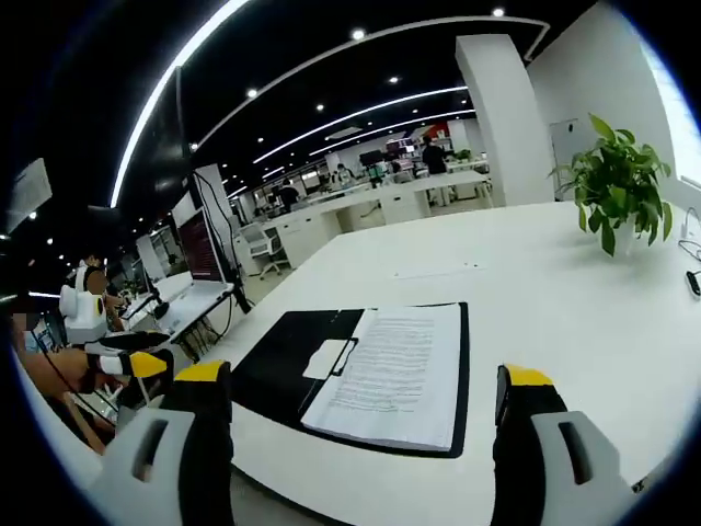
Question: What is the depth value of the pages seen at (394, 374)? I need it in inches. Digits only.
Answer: 13.2

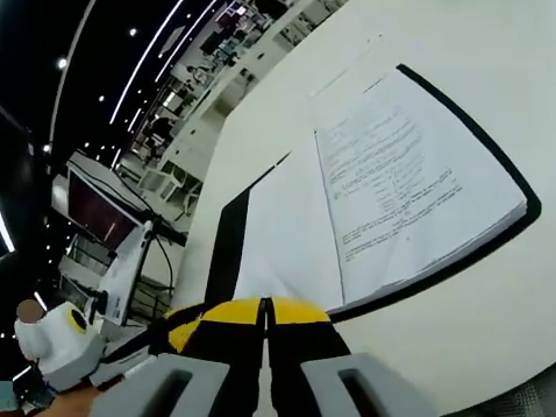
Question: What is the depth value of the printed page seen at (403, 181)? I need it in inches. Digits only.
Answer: 8.9

